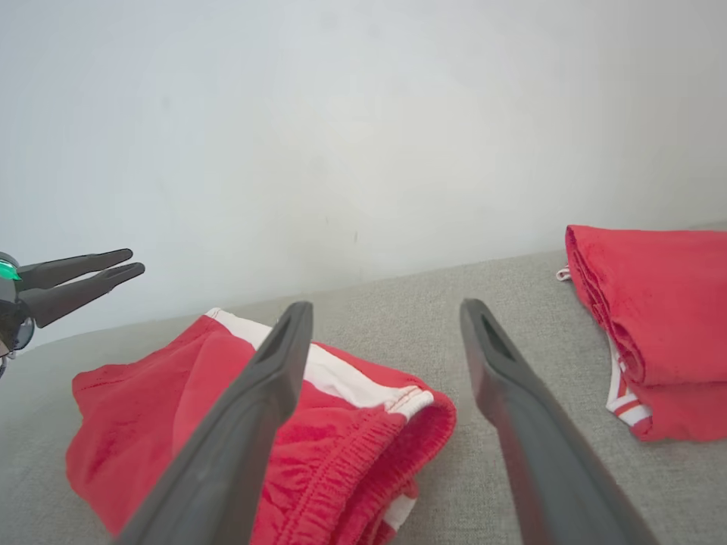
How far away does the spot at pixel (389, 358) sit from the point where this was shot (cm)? 27.0 cm
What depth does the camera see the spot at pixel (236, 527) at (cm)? 6.0 cm
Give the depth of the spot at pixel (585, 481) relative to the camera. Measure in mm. 52 mm
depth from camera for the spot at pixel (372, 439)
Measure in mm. 146 mm
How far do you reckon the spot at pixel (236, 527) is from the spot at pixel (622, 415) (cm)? 19.0 cm
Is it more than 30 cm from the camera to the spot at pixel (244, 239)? Yes
